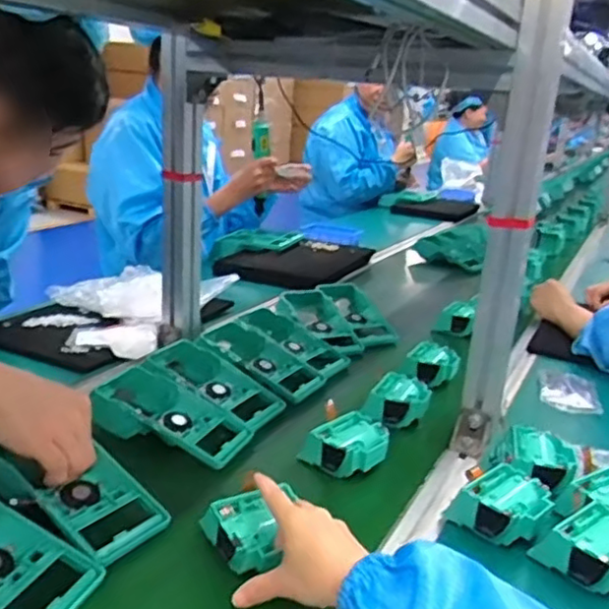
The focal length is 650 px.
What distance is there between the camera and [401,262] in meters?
1.58

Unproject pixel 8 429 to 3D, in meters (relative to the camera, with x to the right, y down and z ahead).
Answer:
(-0.247, 0.104, 0.539)

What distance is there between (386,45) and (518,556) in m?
0.52

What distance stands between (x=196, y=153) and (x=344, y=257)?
74.3cm

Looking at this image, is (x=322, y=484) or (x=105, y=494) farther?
(x=322, y=484)

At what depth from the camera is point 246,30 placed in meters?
0.76

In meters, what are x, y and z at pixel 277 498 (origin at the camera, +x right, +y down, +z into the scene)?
(-0.021, 0.152, 0.508)

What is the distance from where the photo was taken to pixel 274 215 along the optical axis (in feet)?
8.19

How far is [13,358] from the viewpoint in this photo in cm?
85.8

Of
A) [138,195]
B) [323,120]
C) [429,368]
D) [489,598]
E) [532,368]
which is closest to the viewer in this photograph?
[489,598]

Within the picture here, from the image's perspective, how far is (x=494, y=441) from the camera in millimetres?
717

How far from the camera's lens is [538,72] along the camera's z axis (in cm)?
63.3

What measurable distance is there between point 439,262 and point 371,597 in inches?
49.19

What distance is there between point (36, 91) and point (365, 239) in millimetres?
1740

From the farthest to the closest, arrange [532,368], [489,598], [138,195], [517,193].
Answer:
[138,195], [532,368], [517,193], [489,598]

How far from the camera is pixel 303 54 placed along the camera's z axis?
2.441 feet

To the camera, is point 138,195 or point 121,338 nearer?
point 121,338

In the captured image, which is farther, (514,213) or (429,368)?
(429,368)

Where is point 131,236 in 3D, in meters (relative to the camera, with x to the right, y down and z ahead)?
(-0.372, -0.146, 1.389)

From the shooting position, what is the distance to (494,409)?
2.389ft

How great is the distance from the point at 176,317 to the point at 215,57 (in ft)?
1.17

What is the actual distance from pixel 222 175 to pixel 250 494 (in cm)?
117.2

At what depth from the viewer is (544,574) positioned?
1.786 feet
